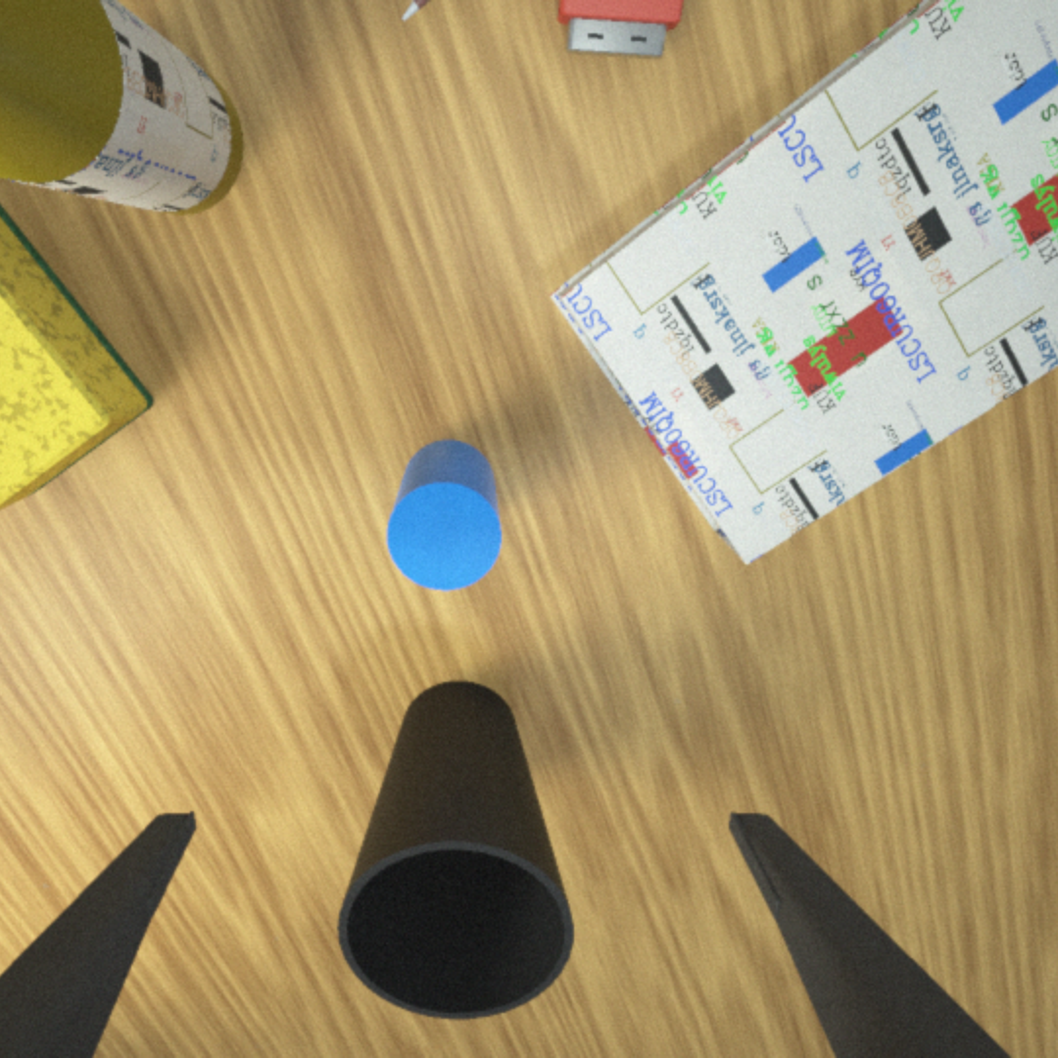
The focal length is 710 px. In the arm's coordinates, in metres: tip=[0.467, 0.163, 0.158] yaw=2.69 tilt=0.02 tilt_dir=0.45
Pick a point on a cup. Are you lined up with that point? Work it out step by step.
Cup: at (457, 902)
Going straight down, the gripper lands at: (464, 528)
Gap right in the image: about -0.003 m
Gap up in the image: about -0.131 m
Image right, in the arm's axes = (cos(yaw), sin(yaw)) = (cos(2.69), sin(2.69)) = (-0.900, 0.436)
Image up, in the arm's axes = (-sin(yaw), cos(yaw)) = (-0.436, -0.900)
Move = gap right * image right + gap up * image up = -0.003 * (-0.900, 0.436) + (-0.131) * (-0.436, -0.900) = (0.060, 0.117) m
Goal = tip + move = (0.467, 0.163) + (0.060, 0.117) = (0.527, 0.280) m
Length of the move = sqrt(0.060^2 + 0.117^2) = 0.131 m
Lined up (within 0.02 m)? 0.131 >= 0.02, so no
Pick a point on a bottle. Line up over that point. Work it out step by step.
Bottle: at (26, 91)
Going straight down, the gripper lands at: (464, 528)
Gap right in the image: about -0.087 m
Gap up in the image: about 0.136 m
Image right, in the arm's axes = (cos(yaw), sin(yaw)) = (cos(2.69), sin(2.69)) = (-0.900, 0.436)
Image up, in the arm's axes = (-sin(yaw), cos(yaw)) = (-0.436, -0.900)
Move = gap right * image right + gap up * image up = -0.087 * (-0.900, 0.436) + 0.136 * (-0.436, -0.900) = (0.019, -0.160) m
Goal = tip + move = (0.467, 0.163) + (0.019, -0.160) = (0.486, 0.003) m
Length of the move = sqrt(0.019^2 + (-0.160)^2) = 0.161 m
Already lined up (within 0.02 m)? 0.161 >= 0.02, so no
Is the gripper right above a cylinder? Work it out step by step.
Cylinder: at (445, 518)
Going straight down, the gripper lands at: (464, 528)
Gap right in the image: about -0.006 m
Gap up in the image: about 0.026 m
Image right, in the arm's axes = (cos(yaw), sin(yaw)) = (cos(2.69), sin(2.69)) = (-0.900, 0.436)
Image up, in the arm's axes = (-sin(yaw), cos(yaw)) = (-0.436, -0.900)
Move = gap right * image right + gap up * image up = -0.006 * (-0.900, 0.436) + 0.026 * (-0.436, -0.900) = (-0.006, -0.026) m
Goal = tip + move = (0.467, 0.163) + (-0.006, -0.026) = (0.461, 0.137) m
Length of the move = sqrt((-0.006)^2 + (-0.026)^2) = 0.027 m
Lined up (within 0.02 m)? 0.027 >= 0.02, so no
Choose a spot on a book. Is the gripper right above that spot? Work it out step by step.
Book: at (886, 257)
Going straight down, the gripper lands at: (464, 528)
Gap right in the image: about 0.136 m
Gap up in the image: about 0.105 m
Image right, in the arm's axes = (cos(yaw), sin(yaw)) = (cos(2.69), sin(2.69)) = (-0.900, 0.436)
Image up, in the arm's axes = (-sin(yaw), cos(yaw)) = (-0.436, -0.900)
Move = gap right * image right + gap up * image up = 0.136 * (-0.900, 0.436) + 0.105 * (-0.436, -0.900) = (-0.168, -0.035) m
Goal = tip + move = (0.467, 0.163) + (-0.168, -0.035) = (0.299, 0.128) m
Length of the move = sqrt((-0.168)^2 + (-0.035)^2) = 0.172 m
Lined up (within 0.02 m)? 0.172 >= 0.02, so no
